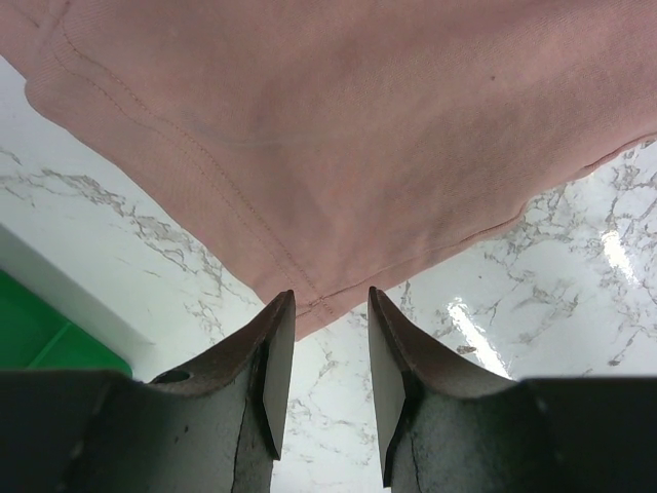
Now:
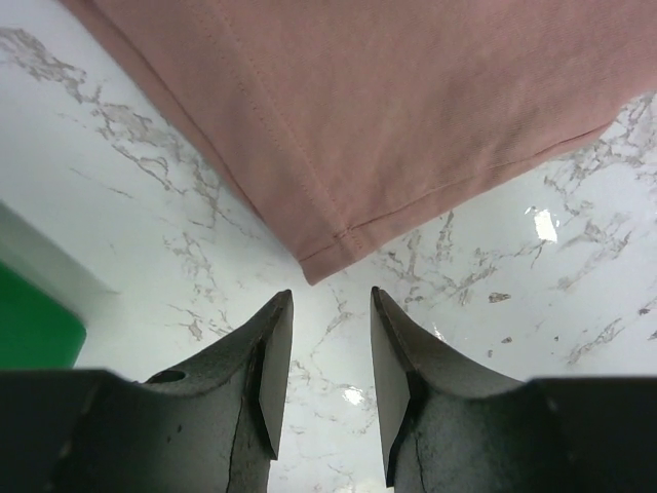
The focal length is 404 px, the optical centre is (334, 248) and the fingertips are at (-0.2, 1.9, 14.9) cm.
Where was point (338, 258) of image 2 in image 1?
[315, 320]
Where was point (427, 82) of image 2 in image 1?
[366, 191]
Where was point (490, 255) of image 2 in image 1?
[449, 315]
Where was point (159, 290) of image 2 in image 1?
[184, 341]
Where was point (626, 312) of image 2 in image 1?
[596, 363]
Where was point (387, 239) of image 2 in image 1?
[354, 305]
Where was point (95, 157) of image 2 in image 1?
[134, 250]
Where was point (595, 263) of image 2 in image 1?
[551, 321]
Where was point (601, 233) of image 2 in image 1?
[549, 296]
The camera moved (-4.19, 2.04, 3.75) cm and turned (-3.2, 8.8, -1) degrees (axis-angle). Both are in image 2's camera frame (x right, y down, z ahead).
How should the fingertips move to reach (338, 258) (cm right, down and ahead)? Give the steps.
Match in image 1: (315, 320)
Lens distortion: small
With the camera's turn undone = (315, 320) rotated by (3.2, -8.8, 1) degrees = (251, 297)
Shift in x = 251 - 338 = -87 px
Pixels from centre = 251 - 334 = -83 px
Depth = (focal length × move right - pixels from centre × move ahead) / shift = (404 × (-4.19) - (-83) × 3.75) / (-87) = (-1692.76 - (-311.25)) / (-87) = -1381.51 / (-87) = 15.9 cm
Right of the camera = (x - centre x) × depth / focal length = (338 - 334) × 15.9 / 404 = 0.2 cm
Down from the camera = (y - centre y) × depth / focal length = (258 - 248) × 15.9 / 404 = 0.4 cm
From the fingertips = (right, down, depth) - fingertips = (0.2, 0.4, 15.9) - (-0.2, 1.9, 14.9) = (0.4, -1.5, 1.0) cm
Between the fingers? no
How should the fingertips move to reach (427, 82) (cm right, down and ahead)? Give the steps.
Match in image 1: (366, 191)
Lens distortion: small
With the camera's turn undone = (366, 191) rotated by (3.2, -8.8, 1) degrees = (305, 168)
Shift in x = 305 - 427 = -122 px
Pixels from centre = 305 - 334 = -29 px
Depth = (focal length × move right - pixels from centre × move ahead) / shift = (404 × (-4.19) - (-29) × 3.75) / (-122) = (-1692.76 - (-108.75)) / (-122) = -1584.01 / (-122) = 13.0 cm
Right of the camera = (x - centre x) × depth / focal length = (427 - 334) × 13.0 / 404 = 3.0 cm
Down from the camera = (y - centre y) × depth / focal length = (82 - 248) × 13.0 / 404 = -5.3 cm
From the fingertips = (right, down, depth) - fingertips = (3.0, -5.3, 13.0) - (-0.2, 1.9, 14.9) = (3.2, -7.2, -1.9) cm
Between the fingers? no
